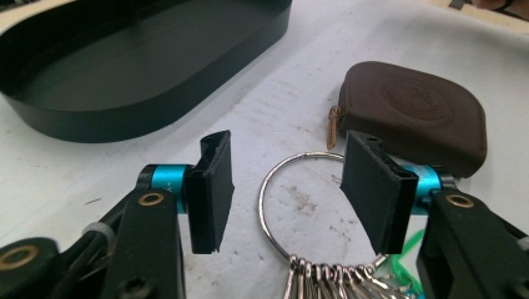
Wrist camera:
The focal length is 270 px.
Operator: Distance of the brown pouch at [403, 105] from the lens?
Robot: About 19.7 cm
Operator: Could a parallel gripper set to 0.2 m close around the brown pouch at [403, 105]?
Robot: Yep
